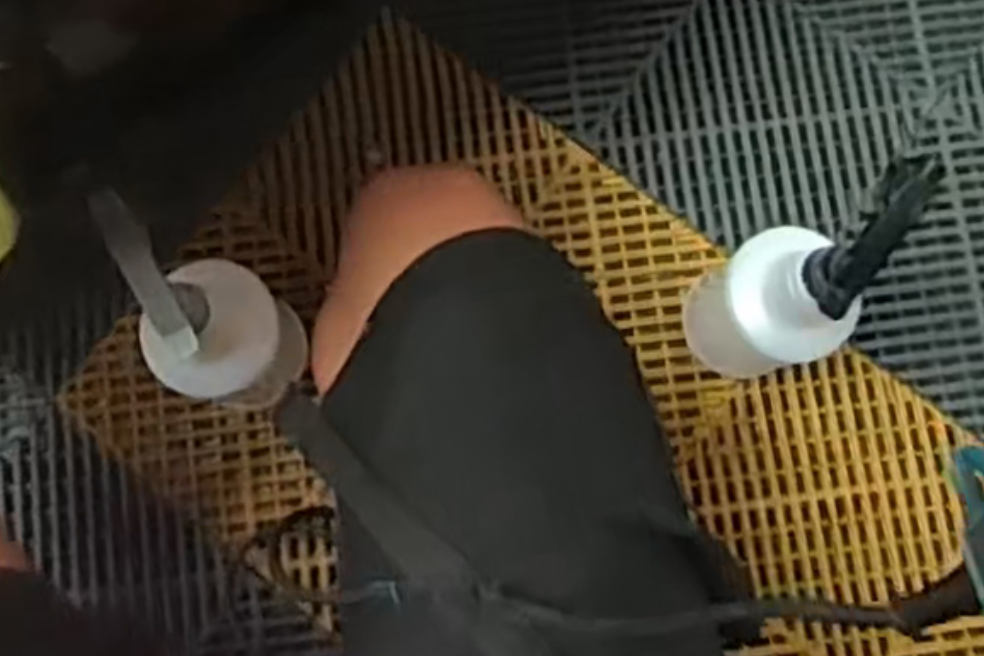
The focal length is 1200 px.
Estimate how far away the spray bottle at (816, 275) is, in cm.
76.0
